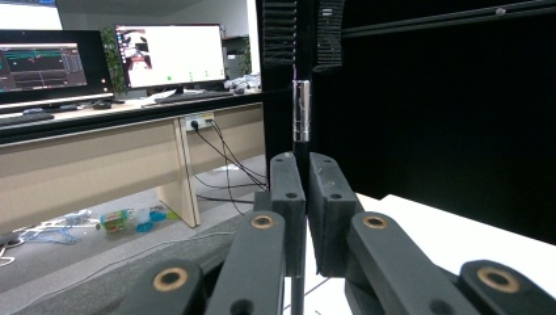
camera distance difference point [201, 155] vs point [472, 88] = 707 mm.
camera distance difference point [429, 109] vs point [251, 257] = 968 mm.
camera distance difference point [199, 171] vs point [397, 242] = 1577 mm.
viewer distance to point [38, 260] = 1525 mm.
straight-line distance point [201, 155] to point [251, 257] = 1620 mm.
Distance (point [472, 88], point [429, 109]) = 148 mm.
